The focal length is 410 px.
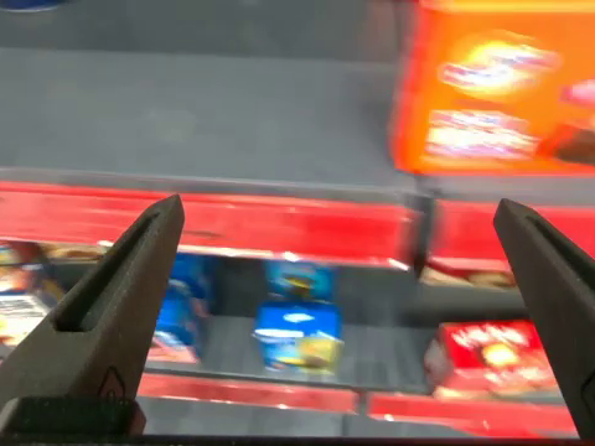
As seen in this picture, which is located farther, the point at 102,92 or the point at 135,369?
the point at 102,92

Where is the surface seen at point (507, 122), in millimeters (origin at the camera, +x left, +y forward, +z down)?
(-107, 202, -52)

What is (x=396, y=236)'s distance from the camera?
0.761 feet

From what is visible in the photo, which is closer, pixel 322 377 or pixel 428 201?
pixel 428 201

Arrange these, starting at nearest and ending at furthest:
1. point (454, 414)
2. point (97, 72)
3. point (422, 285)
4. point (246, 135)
point (246, 135), point (97, 72), point (454, 414), point (422, 285)

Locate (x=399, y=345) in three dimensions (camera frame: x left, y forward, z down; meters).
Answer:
(-0.151, 0.592, 0.180)

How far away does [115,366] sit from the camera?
0.269 ft

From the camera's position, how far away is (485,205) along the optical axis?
0.22 metres

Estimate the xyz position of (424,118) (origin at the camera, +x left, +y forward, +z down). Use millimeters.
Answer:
(-65, 204, -53)

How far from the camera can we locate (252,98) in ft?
0.94

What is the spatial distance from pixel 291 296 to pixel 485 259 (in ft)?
1.32

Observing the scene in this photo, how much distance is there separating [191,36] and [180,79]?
6.2 centimetres

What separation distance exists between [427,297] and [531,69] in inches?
19.67

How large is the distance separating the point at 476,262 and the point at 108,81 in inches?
11.46

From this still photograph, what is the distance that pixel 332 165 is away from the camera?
0.24 meters

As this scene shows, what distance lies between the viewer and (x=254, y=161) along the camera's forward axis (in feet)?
0.82

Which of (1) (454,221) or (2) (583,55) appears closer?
(2) (583,55)

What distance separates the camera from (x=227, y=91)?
29.5 centimetres

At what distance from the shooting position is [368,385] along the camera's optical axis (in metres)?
0.56

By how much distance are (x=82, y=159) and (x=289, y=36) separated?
0.19 m

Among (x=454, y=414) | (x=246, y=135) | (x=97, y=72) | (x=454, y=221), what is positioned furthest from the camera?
(x=454, y=414)

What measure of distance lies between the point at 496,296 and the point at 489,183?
0.47 m

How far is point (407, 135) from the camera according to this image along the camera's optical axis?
0.21 meters
